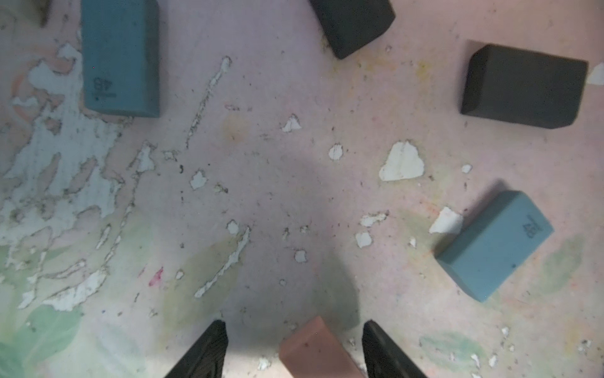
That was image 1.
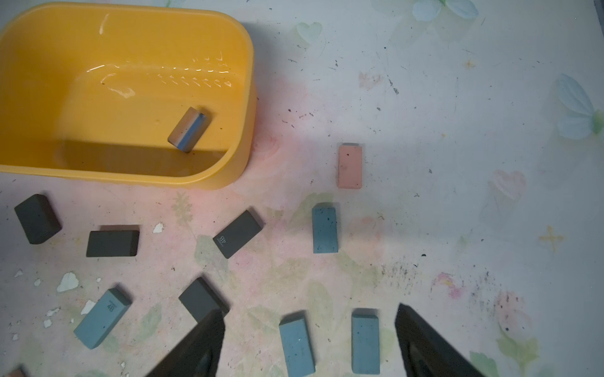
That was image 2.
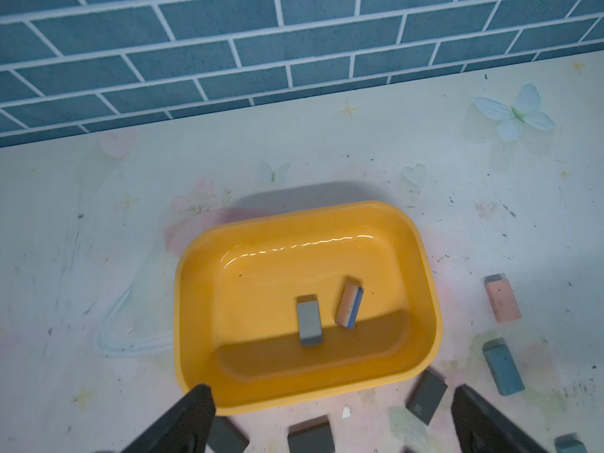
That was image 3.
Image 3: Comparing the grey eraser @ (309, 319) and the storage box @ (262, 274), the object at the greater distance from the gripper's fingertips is the storage box.
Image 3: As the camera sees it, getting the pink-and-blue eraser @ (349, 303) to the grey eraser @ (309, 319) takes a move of 4cm left, 2cm down and 0cm back.
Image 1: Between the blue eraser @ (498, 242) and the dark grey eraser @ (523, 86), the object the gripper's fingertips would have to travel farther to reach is the dark grey eraser.
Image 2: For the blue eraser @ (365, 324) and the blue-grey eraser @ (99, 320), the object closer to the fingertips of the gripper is the blue eraser.
